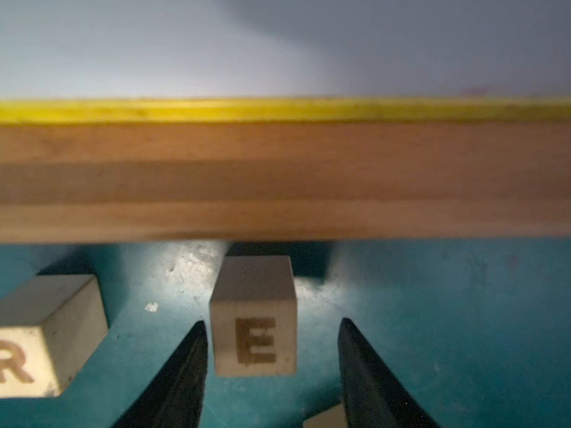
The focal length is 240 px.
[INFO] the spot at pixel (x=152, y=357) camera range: 118 mm
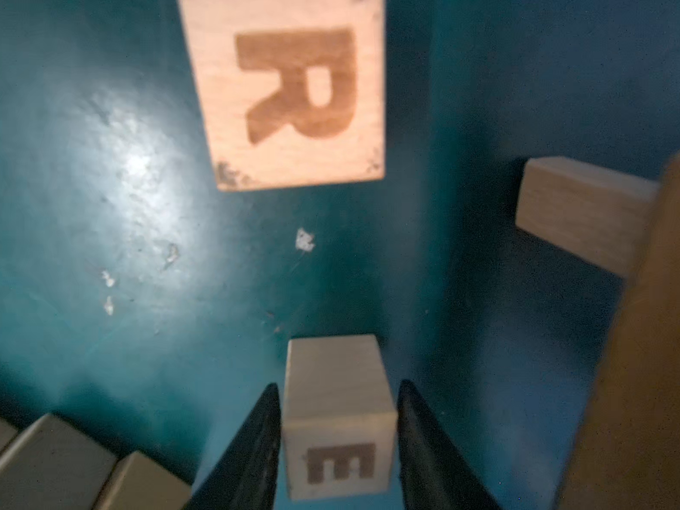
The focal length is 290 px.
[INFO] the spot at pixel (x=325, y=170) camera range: 50 mm
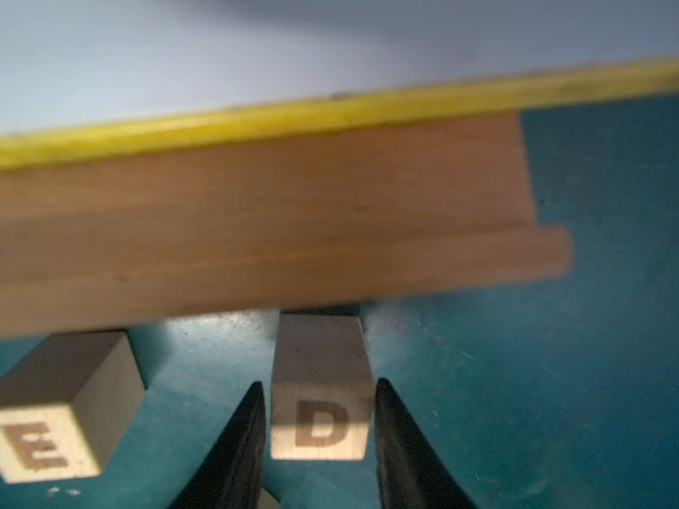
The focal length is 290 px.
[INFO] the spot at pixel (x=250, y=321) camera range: 105 mm
